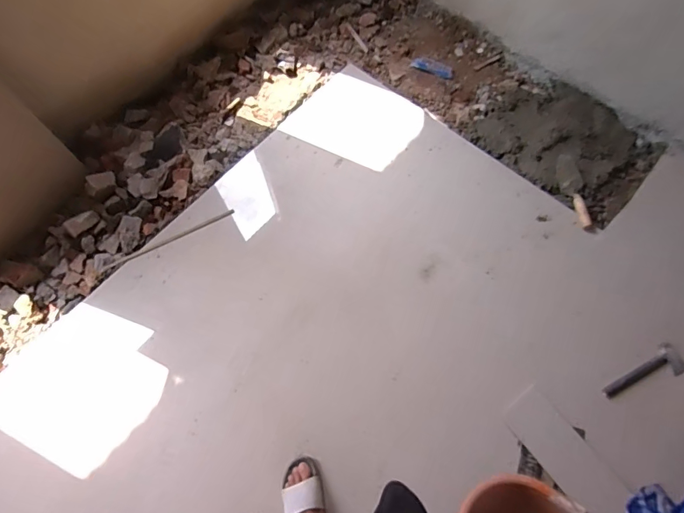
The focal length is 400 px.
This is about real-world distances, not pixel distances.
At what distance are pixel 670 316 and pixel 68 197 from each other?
83.45 inches

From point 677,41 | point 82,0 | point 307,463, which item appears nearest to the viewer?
point 307,463

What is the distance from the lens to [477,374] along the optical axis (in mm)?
1241

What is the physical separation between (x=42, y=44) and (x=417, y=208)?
1.316 meters

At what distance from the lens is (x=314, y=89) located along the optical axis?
1.673 meters

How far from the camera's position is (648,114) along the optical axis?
1.585 m

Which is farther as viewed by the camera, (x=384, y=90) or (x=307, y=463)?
(x=384, y=90)

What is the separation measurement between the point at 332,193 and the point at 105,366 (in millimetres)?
951

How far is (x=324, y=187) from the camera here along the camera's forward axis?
1501 mm

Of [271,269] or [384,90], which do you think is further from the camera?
[384,90]

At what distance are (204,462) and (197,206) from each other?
0.825m

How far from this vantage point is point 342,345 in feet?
4.212

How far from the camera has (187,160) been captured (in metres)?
1.539

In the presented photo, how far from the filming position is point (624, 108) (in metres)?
1.636

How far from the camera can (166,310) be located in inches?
52.61

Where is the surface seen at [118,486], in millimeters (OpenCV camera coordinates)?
(-635, 653, 1144)

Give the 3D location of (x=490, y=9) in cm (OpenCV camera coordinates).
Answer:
(62.9, -104.7, 171.0)

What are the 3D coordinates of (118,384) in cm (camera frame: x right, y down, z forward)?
(-70.1, 40.1, 126.4)

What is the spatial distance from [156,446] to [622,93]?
6.922 ft

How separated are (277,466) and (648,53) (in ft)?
6.315

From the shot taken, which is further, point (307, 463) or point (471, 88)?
point (471, 88)

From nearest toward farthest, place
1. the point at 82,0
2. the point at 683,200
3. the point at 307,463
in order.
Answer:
the point at 307,463 → the point at 82,0 → the point at 683,200

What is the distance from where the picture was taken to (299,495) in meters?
1.093
